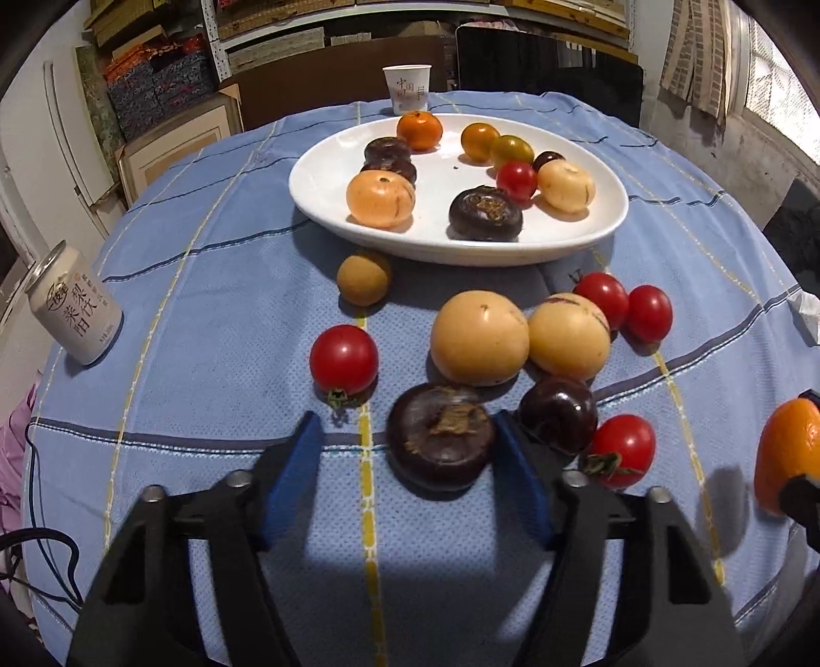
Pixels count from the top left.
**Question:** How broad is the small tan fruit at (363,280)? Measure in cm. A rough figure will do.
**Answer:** I'd put it at 3 cm.

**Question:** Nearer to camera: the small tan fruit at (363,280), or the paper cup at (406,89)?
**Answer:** Should be the small tan fruit.

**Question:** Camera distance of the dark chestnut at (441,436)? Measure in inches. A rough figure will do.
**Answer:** I'd say 4 in.

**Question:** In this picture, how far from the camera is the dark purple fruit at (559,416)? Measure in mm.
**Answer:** I'd say 99 mm.

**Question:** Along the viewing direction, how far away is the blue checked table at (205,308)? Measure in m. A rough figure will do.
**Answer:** The camera is 0.18 m from the blue checked table at (205,308).

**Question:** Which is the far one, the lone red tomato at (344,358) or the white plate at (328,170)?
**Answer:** The more distant is the white plate.

